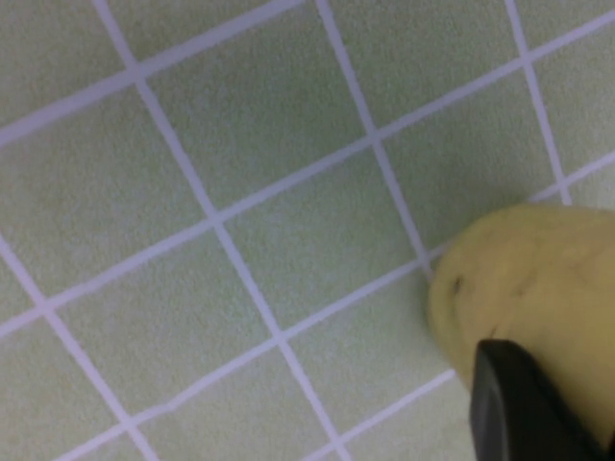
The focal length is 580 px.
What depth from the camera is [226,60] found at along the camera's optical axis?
15.3 centimetres

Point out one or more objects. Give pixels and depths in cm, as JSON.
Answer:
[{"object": "potato", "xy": [539, 275], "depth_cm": 11.9}]

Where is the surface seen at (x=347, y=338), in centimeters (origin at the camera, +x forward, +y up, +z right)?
(18.0, -3.1, 1.2)

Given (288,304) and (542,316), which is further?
(288,304)

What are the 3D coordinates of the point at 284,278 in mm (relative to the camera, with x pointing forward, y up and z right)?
(171, -12, -7)

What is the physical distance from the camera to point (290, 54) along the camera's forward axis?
15.6 cm

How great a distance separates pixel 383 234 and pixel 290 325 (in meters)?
0.039

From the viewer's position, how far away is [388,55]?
16.3cm

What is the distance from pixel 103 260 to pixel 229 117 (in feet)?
0.168

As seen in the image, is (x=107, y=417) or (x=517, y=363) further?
(x=107, y=417)

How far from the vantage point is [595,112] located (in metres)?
0.182

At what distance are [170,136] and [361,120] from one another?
0.053m

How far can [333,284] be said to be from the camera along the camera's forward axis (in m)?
0.175

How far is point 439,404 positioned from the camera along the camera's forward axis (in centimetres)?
19.4

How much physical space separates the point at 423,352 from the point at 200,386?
7.0 cm

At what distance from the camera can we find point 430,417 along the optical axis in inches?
7.67

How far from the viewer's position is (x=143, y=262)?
0.161 meters

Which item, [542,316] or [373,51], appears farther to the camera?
[373,51]
